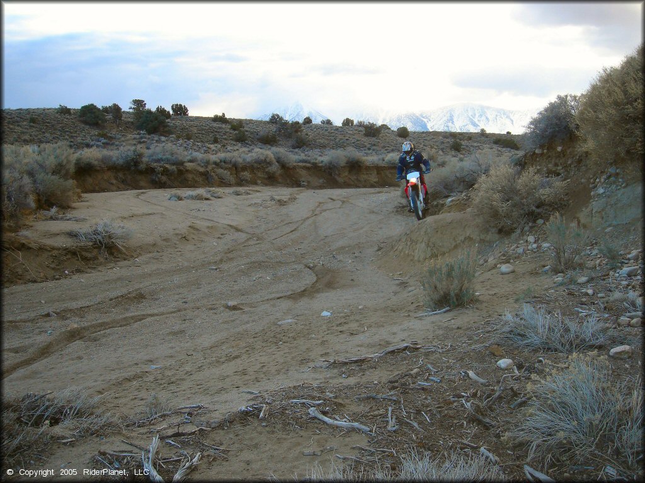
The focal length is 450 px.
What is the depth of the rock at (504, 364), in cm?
372.7
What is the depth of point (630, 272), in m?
5.152
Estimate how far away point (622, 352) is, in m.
3.514
